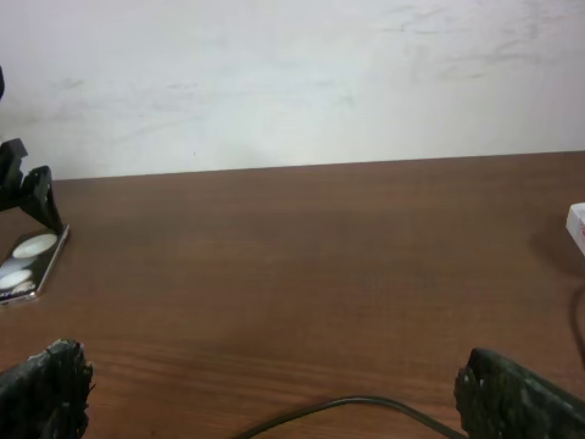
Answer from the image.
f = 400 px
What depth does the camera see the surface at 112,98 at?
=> The depth is 65 cm.
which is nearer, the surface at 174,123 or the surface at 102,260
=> The surface at 102,260.
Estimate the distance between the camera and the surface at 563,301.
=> I'd say 32 cm.
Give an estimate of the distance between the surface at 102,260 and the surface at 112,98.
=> I'd say 31 cm.
